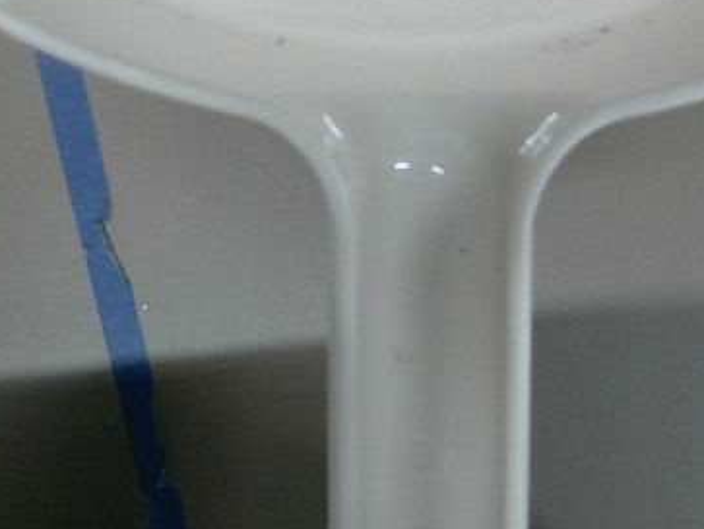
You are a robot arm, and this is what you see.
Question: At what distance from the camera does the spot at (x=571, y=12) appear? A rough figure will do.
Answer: Maybe 185 millimetres.

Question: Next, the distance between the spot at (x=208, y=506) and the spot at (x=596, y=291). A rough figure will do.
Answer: Looks like 121 millimetres.

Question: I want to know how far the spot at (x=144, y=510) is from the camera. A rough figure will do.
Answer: 250 millimetres.

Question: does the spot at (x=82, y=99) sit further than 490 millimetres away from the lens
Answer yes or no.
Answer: No

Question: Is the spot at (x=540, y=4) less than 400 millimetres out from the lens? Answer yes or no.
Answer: Yes

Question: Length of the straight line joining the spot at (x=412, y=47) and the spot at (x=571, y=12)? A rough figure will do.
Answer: Best guess: 33 millimetres.

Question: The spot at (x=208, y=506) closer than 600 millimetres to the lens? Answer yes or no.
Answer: Yes

